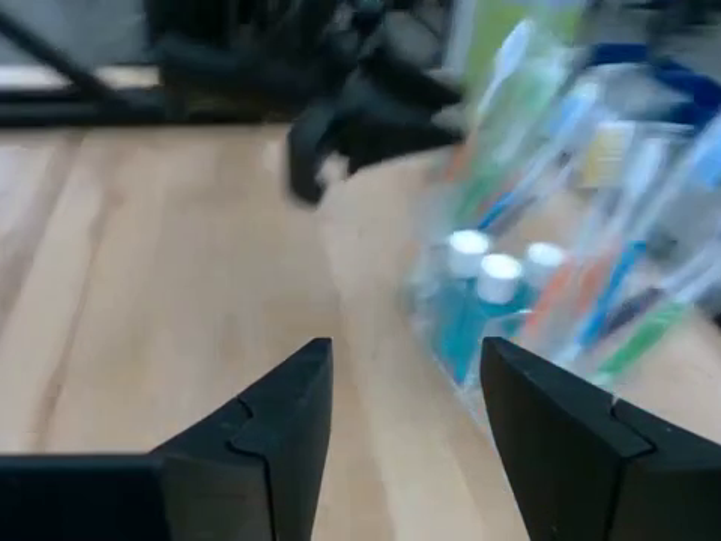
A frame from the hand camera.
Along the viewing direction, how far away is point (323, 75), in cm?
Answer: Roughly 30.5 cm.
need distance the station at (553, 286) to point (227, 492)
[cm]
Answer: It comes to 26.7 cm.
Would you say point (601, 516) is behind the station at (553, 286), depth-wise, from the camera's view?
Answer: No.
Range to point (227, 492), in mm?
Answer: Close to 46 mm.
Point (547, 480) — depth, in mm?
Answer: 76 mm or so.
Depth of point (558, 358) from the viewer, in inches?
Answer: 10.9 in, roughly.
